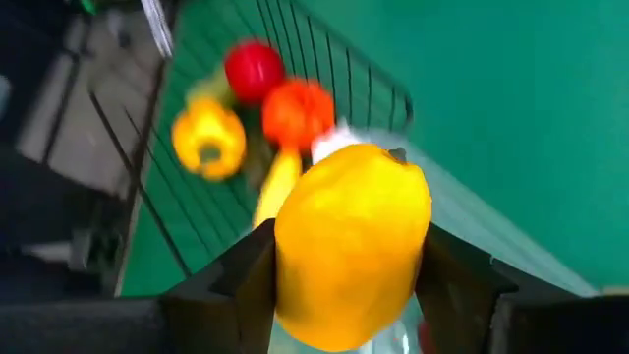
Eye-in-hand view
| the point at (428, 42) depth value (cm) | 39.4 |
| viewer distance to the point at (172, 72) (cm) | 50.2 |
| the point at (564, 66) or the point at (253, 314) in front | point at (253, 314) |
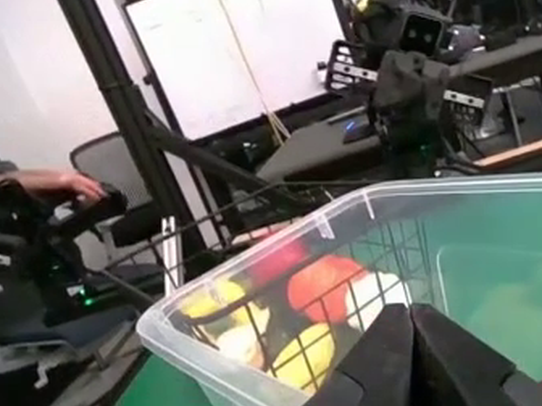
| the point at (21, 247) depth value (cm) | 87.9 |
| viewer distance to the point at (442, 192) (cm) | 30.6 |
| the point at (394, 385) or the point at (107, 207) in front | point at (394, 385) |
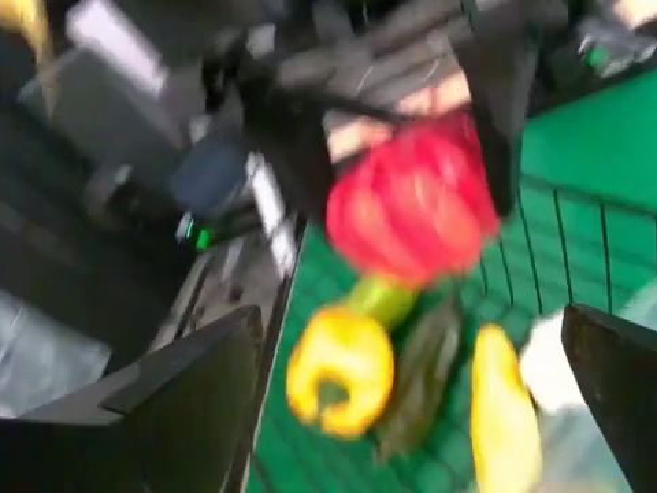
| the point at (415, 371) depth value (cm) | 33.1 |
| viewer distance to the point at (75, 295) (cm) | 222.8 |
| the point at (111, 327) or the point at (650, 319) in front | point at (650, 319) |
